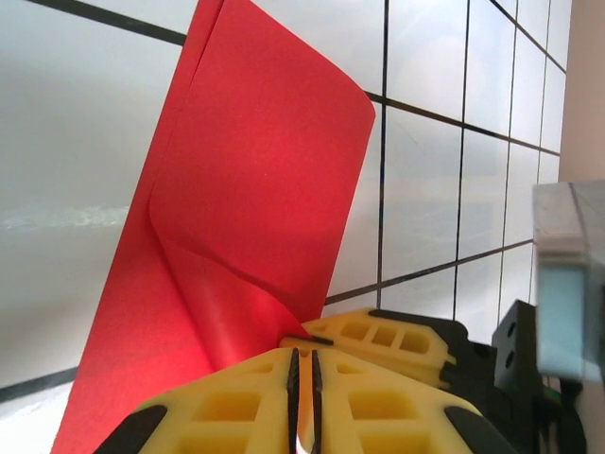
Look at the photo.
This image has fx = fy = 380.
**Please say distance from gripper finger tip until the red paper sheet seen at (230, 241). Report lengths in meters.**
About 0.06m.

